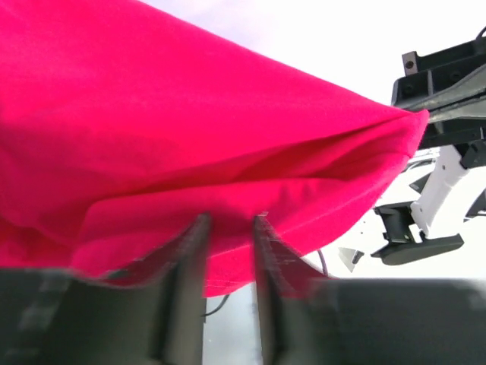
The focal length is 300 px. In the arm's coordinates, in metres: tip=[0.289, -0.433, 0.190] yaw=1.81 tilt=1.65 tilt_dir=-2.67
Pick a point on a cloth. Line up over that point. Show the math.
Cloth: pixel (189, 129)
Where the gripper would land: (230, 220)
Offset right in the image ≈ -0.041 m
Offset up in the image ≈ 0.027 m
Image right, in the arm's axes = (cos(yaw), sin(yaw)) = (cos(1.81), sin(1.81)) = (-0.237, 0.972)
Image up, in the arm's axes = (-sin(yaw), cos(yaw)) = (-0.972, -0.237)
Move = offset right * image right + offset up * image up = -0.041 * (-0.237, 0.972) + 0.027 * (-0.972, -0.237) = (-0.017, -0.046) m
Target = tip + move = (0.289, -0.433) + (-0.017, -0.046) = (0.272, -0.479) m
Distance to move = sqrt((-0.017)^2 + (-0.046)^2) = 0.049 m
Already lined up (within 0.02 m)? 0.049 >= 0.02, so no
